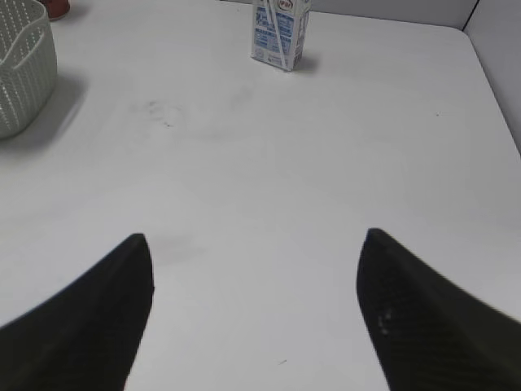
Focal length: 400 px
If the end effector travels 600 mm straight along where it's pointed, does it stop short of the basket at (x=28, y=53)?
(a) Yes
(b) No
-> b
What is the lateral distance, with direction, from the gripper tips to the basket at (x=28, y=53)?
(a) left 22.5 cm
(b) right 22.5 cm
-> a
